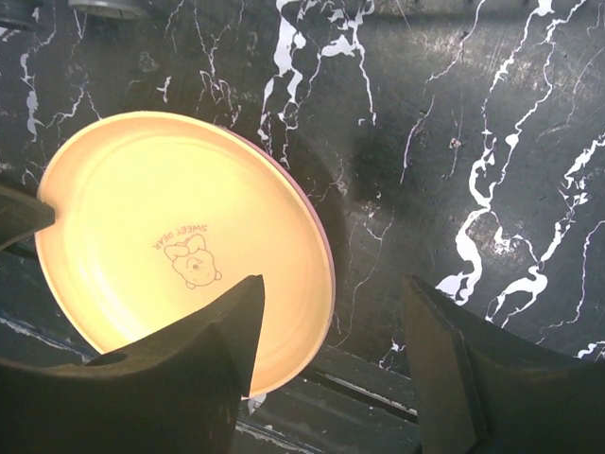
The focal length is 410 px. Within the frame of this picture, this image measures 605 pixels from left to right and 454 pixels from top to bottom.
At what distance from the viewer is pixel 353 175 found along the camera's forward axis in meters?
0.26

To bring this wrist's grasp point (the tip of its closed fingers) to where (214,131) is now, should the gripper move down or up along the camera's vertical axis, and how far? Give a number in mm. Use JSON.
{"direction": "up", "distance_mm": 72}

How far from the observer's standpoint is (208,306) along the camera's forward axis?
0.378ft

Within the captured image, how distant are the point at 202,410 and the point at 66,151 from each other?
22.0cm

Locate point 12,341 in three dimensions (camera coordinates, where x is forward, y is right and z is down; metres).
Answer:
(0.371, -0.248, 0.099)

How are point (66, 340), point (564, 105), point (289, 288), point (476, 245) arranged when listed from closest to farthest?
point (564, 105) → point (476, 245) → point (289, 288) → point (66, 340)

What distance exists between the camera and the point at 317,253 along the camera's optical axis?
244 millimetres

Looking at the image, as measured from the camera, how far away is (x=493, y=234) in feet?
0.80

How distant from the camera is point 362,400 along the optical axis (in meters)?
0.30

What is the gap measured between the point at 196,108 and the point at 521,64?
0.19 meters

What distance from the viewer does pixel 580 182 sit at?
0.728 ft

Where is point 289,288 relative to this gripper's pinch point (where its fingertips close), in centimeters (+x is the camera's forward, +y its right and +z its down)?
(12.2, -1.9, 2.0)

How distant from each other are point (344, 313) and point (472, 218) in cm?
10.7

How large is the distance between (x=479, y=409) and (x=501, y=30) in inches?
8.35

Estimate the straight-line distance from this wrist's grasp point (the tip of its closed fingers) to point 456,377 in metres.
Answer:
0.07

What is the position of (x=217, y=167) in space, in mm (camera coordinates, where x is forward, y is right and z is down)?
(258, -51, -36)

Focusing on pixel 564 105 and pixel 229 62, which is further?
pixel 229 62

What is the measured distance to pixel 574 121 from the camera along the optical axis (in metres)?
0.21

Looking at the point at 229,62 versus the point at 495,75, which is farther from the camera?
the point at 229,62

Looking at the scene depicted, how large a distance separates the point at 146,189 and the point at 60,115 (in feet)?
0.27

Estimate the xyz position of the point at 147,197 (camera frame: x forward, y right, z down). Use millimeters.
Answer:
(284, -103, -20)

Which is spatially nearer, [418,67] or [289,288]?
[418,67]

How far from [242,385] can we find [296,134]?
6.78 inches

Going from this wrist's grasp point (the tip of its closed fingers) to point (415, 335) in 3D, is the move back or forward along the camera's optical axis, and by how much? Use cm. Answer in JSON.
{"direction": "back", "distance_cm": 2.6}

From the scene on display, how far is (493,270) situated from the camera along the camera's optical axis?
0.25 metres

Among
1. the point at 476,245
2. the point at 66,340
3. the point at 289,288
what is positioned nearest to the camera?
the point at 476,245

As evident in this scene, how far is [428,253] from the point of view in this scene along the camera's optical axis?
257 mm
